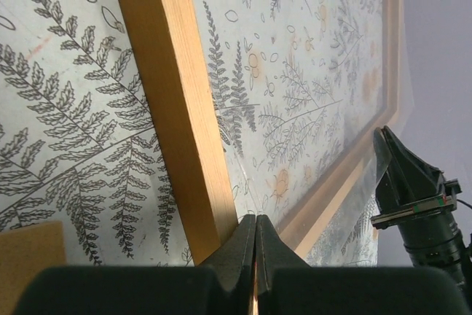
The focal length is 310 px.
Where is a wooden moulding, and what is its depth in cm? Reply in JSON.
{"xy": [162, 21], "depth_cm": 10.2}
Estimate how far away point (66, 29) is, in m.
0.093
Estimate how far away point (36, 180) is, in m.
0.090
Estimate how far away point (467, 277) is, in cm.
31.9
